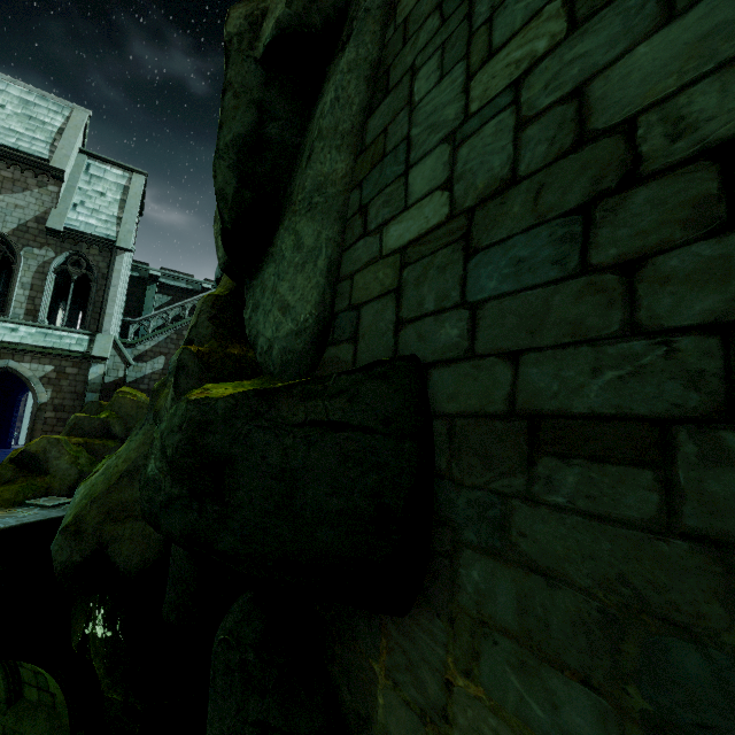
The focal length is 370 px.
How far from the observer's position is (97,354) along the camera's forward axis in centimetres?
1934

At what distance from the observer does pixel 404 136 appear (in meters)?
4.13

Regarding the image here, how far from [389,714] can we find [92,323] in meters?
23.8

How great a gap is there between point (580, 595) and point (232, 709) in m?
3.94

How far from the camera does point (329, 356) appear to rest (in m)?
4.91

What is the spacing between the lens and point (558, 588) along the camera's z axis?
2068 millimetres

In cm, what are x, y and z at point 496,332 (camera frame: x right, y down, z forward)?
(94, -26, 268)

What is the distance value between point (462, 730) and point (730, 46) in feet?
13.7

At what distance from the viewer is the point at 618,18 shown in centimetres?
226

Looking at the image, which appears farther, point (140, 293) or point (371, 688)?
point (140, 293)

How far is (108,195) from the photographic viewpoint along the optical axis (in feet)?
73.2

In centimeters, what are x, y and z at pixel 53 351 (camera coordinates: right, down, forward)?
(-1595, -79, 1866)

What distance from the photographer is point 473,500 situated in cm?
263

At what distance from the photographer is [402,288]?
147 inches

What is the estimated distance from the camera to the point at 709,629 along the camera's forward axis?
155 cm

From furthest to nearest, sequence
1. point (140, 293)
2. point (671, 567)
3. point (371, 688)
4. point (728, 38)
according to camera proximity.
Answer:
point (140, 293) > point (371, 688) > point (728, 38) > point (671, 567)

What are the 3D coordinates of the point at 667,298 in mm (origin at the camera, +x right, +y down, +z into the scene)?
(1503, -348, 1840)

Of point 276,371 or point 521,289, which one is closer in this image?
point 521,289

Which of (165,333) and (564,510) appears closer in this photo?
(564,510)

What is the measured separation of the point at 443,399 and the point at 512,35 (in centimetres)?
301

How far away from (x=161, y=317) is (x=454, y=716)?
81.7 ft

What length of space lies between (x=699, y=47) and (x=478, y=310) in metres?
1.76

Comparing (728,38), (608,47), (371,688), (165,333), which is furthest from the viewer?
(165,333)
